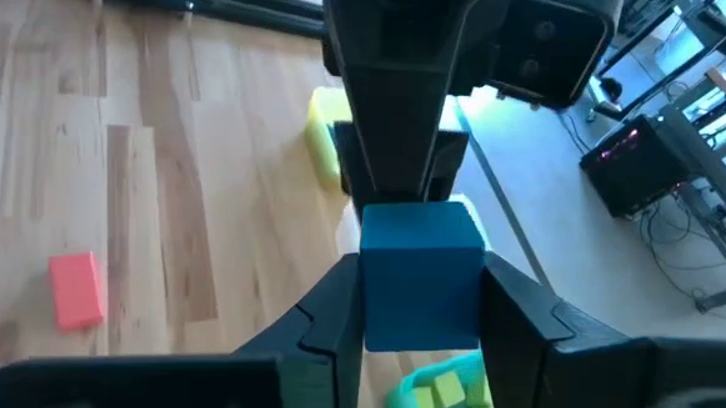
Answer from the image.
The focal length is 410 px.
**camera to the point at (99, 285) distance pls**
The depth is 35.2 centimetres.

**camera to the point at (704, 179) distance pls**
The depth is 249.3 centimetres.

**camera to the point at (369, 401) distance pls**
The depth is 41.5 centimetres.

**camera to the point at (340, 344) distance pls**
The depth is 6.3 centimetres.

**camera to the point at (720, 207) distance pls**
The depth is 249.3 centimetres.

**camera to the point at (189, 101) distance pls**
The depth is 50.9 centimetres.

